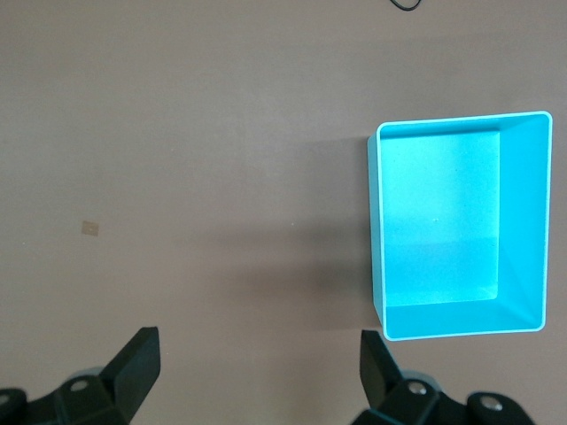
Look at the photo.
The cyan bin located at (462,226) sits 58.5 centimetres from the camera.
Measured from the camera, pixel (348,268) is 59.5 centimetres away.
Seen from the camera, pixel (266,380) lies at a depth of 62.3 centimetres.
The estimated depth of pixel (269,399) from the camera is 62.7 centimetres.
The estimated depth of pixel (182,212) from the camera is 58.6 centimetres.
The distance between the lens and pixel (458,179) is 57.4 centimetres.
